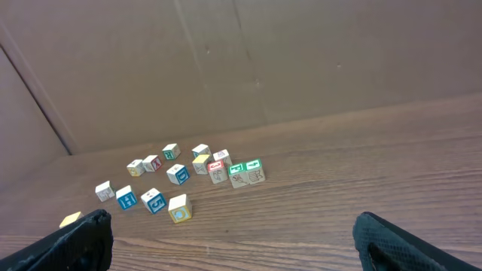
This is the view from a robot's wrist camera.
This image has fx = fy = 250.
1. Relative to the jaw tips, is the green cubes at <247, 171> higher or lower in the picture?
The green cubes at <247, 171> is higher in the picture.
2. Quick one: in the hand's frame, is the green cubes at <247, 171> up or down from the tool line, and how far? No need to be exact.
Move 0.17 m down.
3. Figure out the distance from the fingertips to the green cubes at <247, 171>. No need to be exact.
Estimated at 0.33 m.
